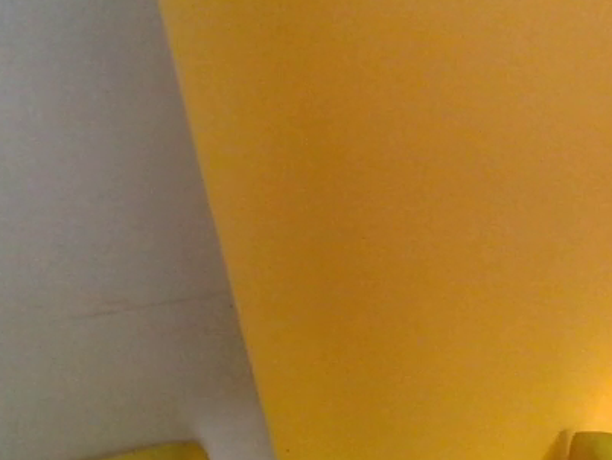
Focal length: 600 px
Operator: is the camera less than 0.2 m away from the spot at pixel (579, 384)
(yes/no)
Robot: yes
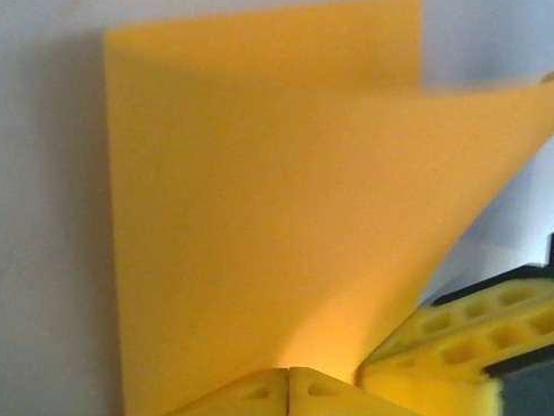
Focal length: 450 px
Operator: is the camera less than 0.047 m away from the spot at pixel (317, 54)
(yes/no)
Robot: no
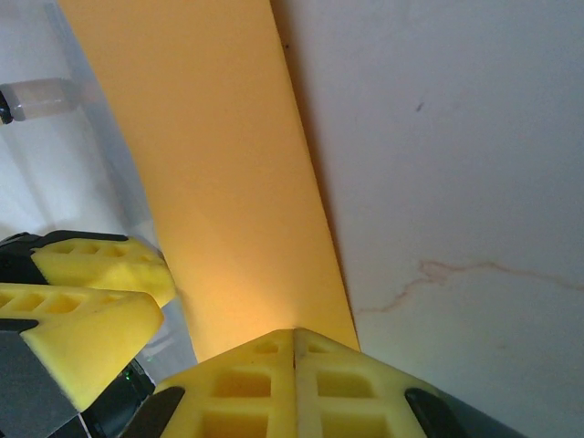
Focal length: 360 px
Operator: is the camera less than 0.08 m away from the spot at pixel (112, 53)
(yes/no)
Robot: no
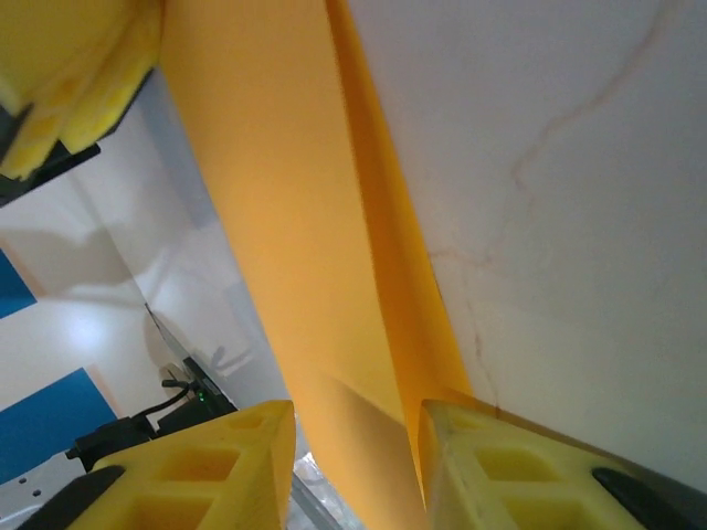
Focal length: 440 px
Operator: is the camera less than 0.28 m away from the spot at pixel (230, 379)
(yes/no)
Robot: no
